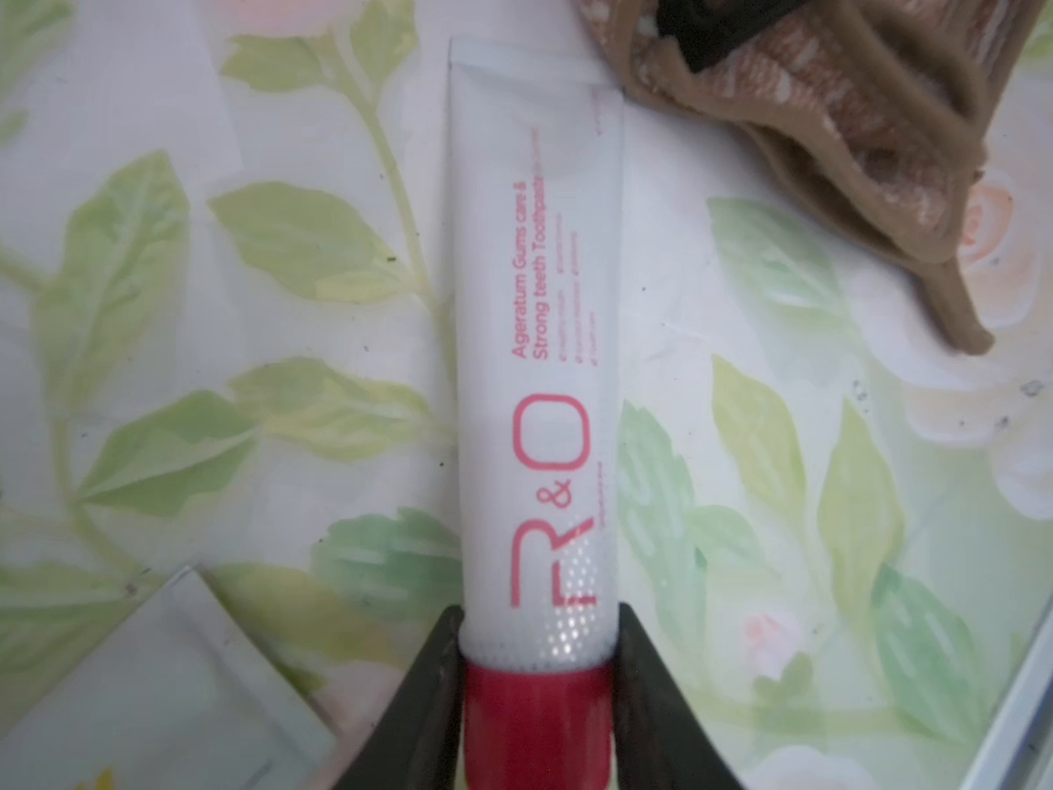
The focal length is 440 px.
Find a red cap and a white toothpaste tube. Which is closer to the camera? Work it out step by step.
Red cap: at (535, 719), depth ≈ 7.6 cm
White toothpaste tube: at (535, 108), depth ≈ 11.3 cm
Compare the depths: 7.6 < 11.3
Closer to the camera: red cap
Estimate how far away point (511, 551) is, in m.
0.080
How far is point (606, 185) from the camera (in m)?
0.111
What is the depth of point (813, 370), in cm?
12.4
